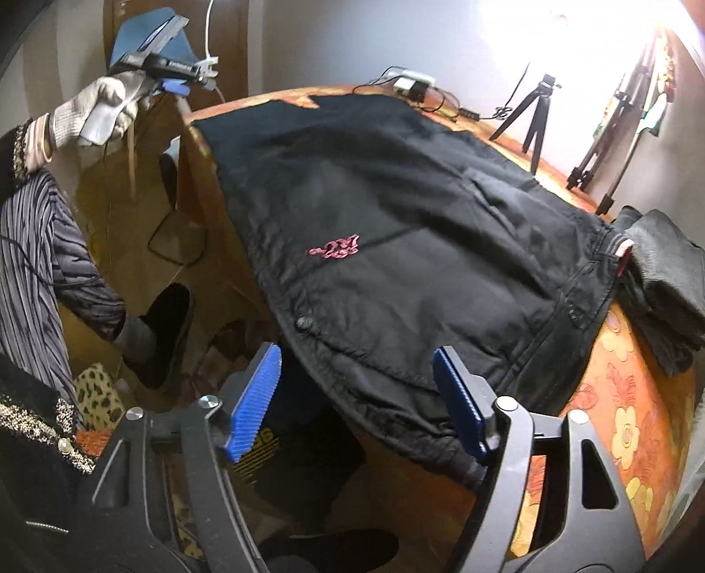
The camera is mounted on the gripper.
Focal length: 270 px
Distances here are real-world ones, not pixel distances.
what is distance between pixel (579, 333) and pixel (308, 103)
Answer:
57.3 centimeters
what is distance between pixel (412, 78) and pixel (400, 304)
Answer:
67.8 centimeters
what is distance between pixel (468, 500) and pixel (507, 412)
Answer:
11.3 centimeters
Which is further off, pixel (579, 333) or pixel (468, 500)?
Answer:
Pixel (579, 333)
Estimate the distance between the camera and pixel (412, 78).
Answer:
56.4 centimeters
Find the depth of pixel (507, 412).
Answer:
6.4 centimeters
